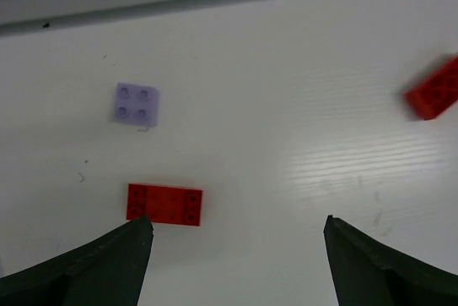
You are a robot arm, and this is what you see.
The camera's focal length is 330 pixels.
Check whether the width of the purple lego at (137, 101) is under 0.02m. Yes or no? no
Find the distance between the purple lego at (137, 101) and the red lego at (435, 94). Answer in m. 0.259
